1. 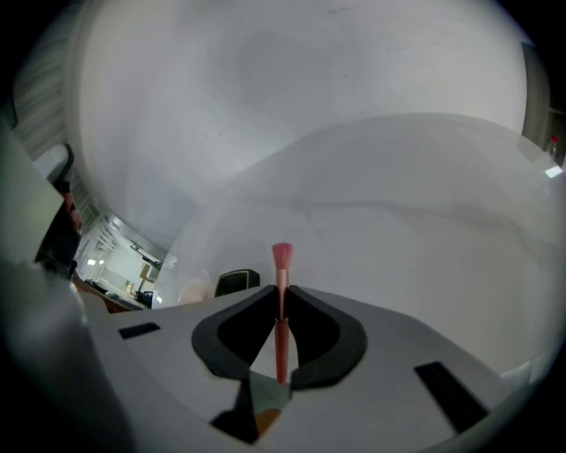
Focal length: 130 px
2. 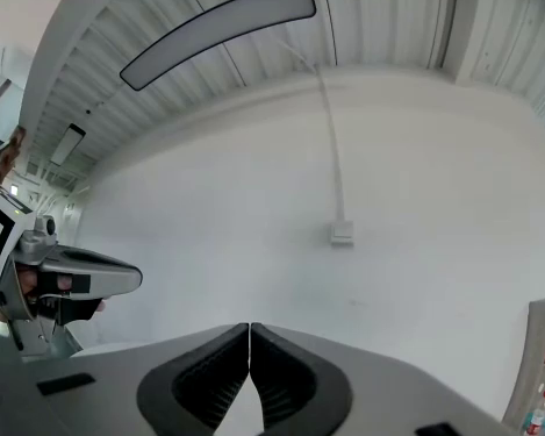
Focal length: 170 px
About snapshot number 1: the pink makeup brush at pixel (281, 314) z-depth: 9.6 cm.
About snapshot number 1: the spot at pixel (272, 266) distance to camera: 17.6 cm.
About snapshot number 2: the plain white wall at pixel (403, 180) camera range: 69.3 cm.
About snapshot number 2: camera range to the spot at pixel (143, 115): 148.6 cm.
